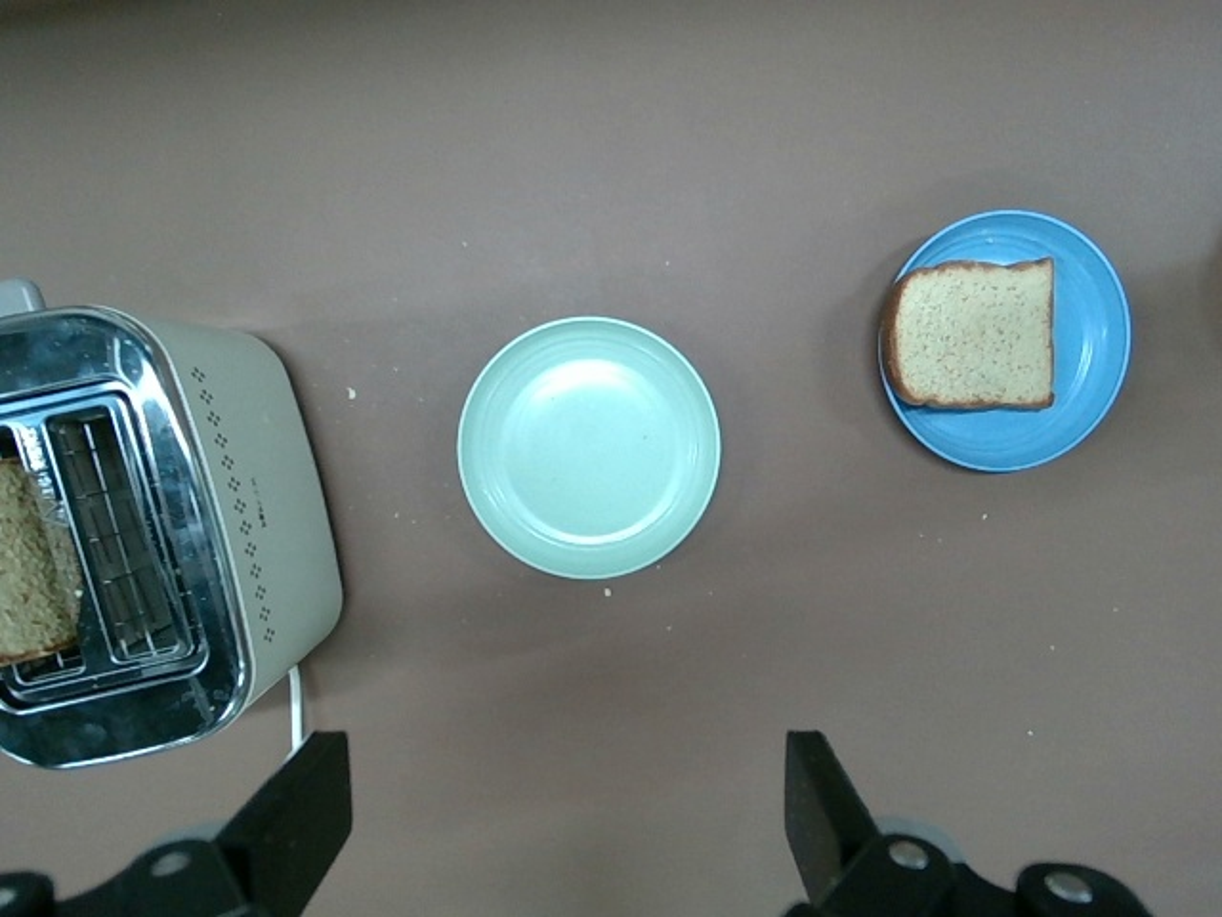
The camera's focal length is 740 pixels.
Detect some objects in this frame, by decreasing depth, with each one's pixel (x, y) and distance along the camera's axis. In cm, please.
1. mint green plate: [589, 447], 57.7 cm
2. blue plate: [1091, 306], 56.6 cm
3. bread slice: [961, 333], 54.5 cm
4. bread slice: [41, 575], 40.0 cm
5. white toaster: [176, 461], 39.5 cm

